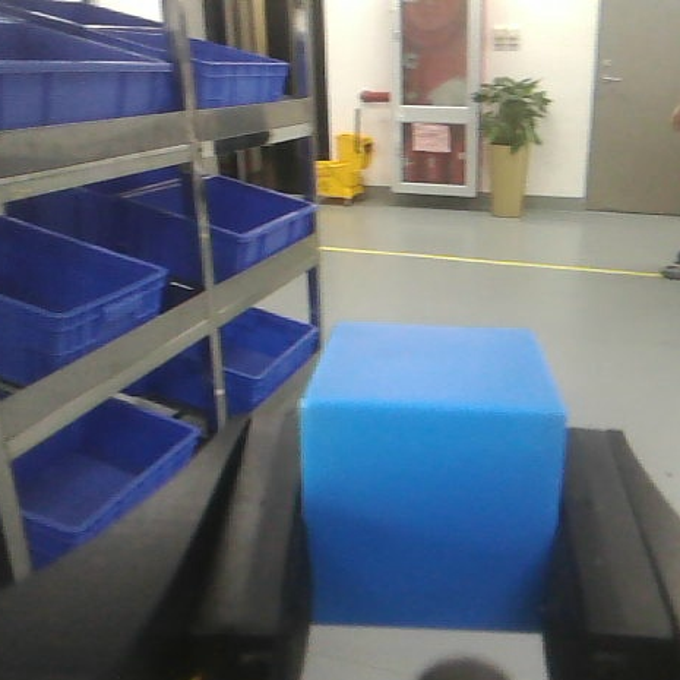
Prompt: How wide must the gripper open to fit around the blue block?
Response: 3.4 centimetres

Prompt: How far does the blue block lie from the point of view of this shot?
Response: 9.3 centimetres

